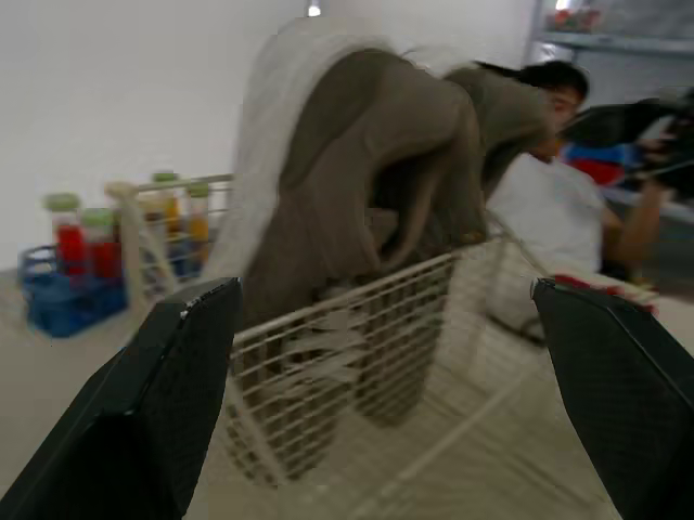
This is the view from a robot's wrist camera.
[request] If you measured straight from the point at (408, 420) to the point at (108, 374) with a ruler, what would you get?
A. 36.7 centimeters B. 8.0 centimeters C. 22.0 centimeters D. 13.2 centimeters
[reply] A
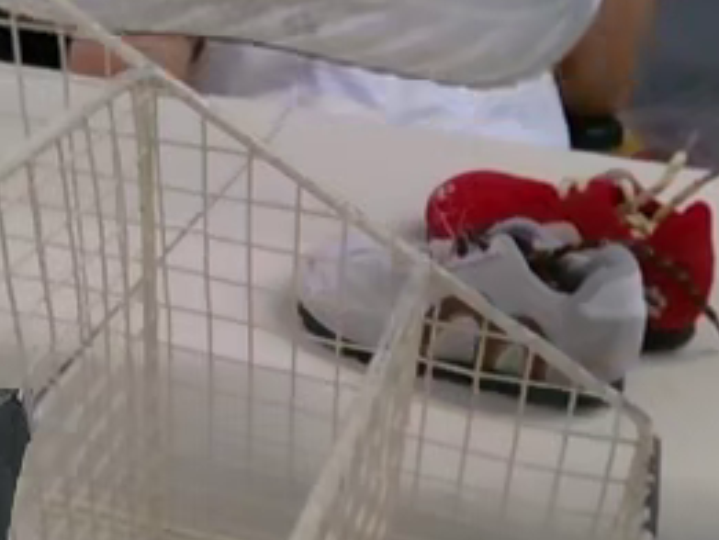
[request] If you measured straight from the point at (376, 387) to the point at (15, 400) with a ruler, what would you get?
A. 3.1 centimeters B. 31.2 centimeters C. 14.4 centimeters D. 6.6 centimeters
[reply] C
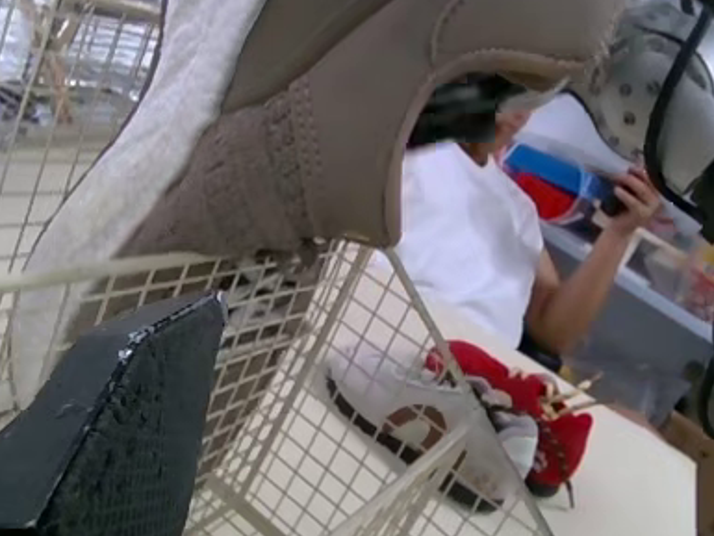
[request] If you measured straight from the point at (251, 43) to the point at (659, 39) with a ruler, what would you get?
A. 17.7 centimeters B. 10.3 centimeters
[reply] A
